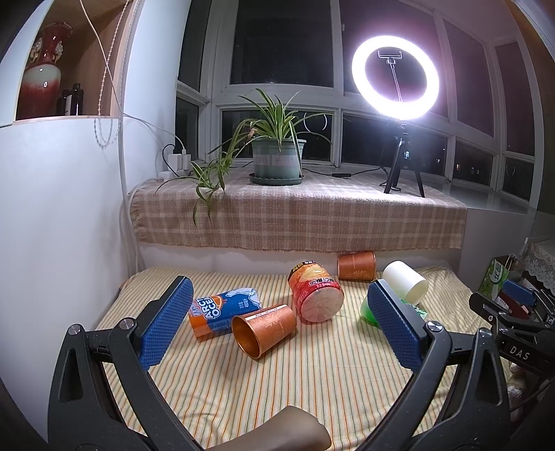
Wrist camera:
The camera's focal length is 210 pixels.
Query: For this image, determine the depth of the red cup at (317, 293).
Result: 32.2 cm
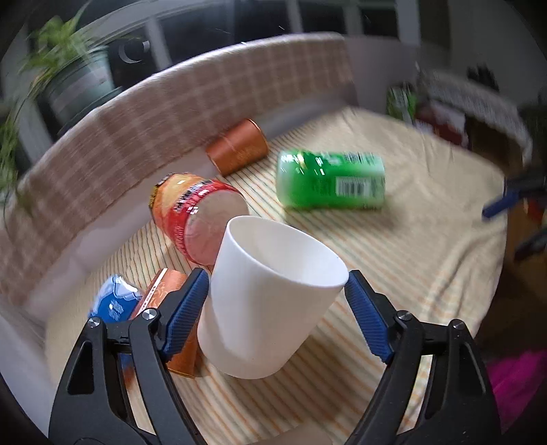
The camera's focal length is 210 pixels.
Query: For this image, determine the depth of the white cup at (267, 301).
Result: 8.4 cm
